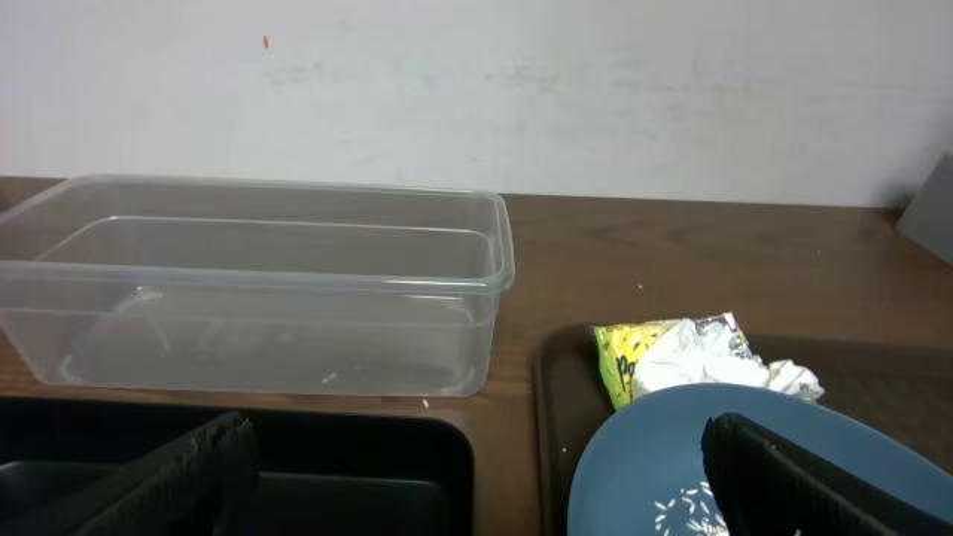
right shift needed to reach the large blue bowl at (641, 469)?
yep
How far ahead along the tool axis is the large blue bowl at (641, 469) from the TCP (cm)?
11.3
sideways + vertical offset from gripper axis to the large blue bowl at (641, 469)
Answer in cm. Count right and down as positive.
(8.6, 13.7)
